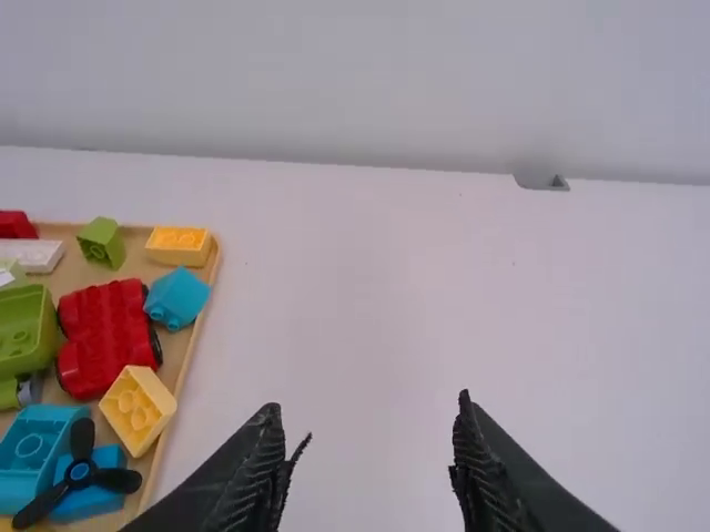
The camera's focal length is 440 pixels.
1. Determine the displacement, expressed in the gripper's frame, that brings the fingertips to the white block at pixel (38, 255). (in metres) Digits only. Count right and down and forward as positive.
[-0.280, 0.078, 0.265]
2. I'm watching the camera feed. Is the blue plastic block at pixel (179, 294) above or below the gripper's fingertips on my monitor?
above
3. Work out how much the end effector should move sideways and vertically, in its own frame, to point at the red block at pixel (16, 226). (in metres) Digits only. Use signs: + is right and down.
[-0.305, 0.058]
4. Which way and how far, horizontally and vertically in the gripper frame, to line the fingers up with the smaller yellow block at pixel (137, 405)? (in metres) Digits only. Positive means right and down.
[-0.141, 0.119]
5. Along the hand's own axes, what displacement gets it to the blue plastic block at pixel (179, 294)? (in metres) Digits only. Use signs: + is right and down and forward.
[-0.141, 0.088, 0.216]
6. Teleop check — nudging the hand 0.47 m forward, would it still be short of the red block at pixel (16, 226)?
no
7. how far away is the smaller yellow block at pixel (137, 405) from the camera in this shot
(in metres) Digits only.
0.266
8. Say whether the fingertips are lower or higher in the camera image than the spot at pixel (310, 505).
higher
